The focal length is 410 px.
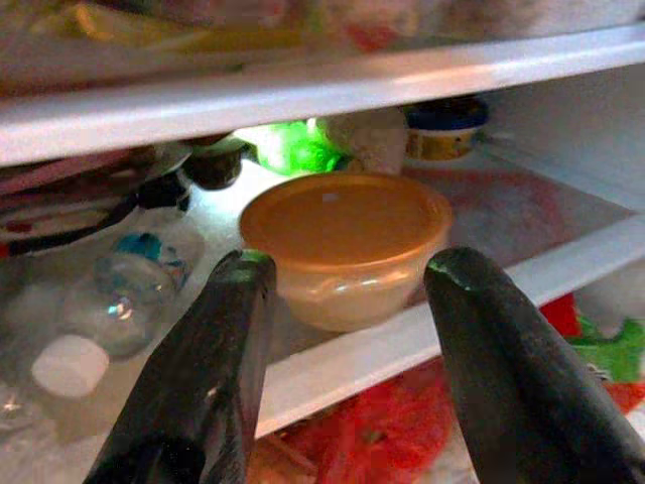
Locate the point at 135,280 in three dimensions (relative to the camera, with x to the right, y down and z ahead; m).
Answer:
(-0.115, 0.024, 0.248)

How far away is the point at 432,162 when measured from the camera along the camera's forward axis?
46.0 cm

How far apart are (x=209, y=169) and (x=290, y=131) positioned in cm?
9.1

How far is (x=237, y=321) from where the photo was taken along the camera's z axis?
6.6 centimetres

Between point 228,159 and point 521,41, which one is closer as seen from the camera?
point 521,41

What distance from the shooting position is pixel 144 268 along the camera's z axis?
10.01 inches

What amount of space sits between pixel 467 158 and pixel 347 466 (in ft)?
1.17

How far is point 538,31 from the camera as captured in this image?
18.9 centimetres

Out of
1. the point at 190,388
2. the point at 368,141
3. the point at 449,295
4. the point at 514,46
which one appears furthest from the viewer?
the point at 368,141

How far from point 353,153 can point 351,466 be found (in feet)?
0.86

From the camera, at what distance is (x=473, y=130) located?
1.474 ft

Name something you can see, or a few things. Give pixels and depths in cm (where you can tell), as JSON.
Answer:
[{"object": "lidded tan bowl", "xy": [346, 245]}, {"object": "tub", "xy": [442, 129], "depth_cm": 44.0}, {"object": "small bottle", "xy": [116, 301]}]

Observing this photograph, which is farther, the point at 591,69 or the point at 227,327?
the point at 591,69

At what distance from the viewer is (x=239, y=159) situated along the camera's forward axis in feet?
1.38

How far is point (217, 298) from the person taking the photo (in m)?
0.07

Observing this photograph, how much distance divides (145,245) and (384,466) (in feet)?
0.68

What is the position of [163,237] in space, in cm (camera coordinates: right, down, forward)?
(-11.5, -0.3, 29.2)

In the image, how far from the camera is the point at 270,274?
3.60 inches
